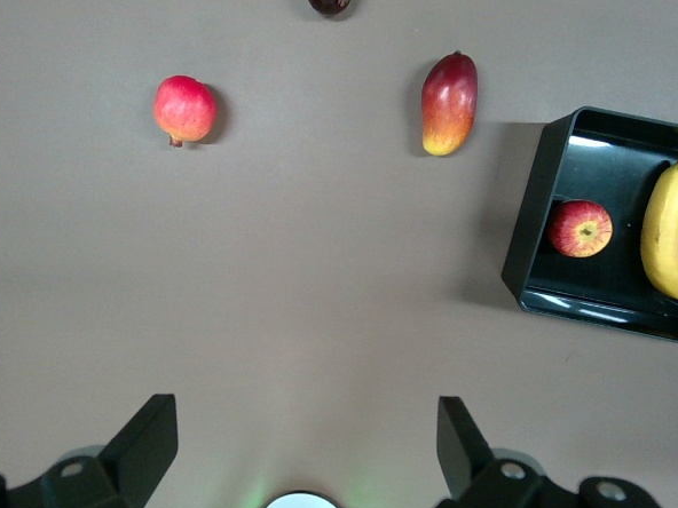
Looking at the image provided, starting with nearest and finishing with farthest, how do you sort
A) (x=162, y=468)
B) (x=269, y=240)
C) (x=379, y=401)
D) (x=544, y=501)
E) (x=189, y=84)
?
(x=544, y=501) → (x=162, y=468) → (x=189, y=84) → (x=269, y=240) → (x=379, y=401)

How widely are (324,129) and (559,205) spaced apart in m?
0.324

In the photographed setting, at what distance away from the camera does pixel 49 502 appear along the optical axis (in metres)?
0.093

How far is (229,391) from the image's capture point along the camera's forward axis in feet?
2.264

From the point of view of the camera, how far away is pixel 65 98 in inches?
23.76

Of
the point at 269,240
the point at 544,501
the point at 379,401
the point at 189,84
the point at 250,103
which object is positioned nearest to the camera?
the point at 544,501

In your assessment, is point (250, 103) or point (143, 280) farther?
point (143, 280)

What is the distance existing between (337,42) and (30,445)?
79.8 cm

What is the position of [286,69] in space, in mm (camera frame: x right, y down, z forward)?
(-69, -244, 583)

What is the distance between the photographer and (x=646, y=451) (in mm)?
682

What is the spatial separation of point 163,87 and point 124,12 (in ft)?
0.465

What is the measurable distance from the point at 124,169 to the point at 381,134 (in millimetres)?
365

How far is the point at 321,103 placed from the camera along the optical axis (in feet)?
1.935

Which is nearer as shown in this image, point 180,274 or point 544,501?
point 544,501

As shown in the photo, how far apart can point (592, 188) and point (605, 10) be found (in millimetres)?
221

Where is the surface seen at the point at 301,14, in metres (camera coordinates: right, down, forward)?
(-0.048, -0.310, 0.568)

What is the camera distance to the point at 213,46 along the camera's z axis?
0.581 metres

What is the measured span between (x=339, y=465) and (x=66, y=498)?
0.683 meters

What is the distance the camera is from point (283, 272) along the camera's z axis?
2.112ft

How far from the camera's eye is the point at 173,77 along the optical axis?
0.540m

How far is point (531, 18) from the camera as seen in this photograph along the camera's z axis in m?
0.559

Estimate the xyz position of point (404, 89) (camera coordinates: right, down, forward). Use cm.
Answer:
(8.6, -21.6, 58.2)

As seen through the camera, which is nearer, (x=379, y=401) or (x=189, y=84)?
(x=189, y=84)
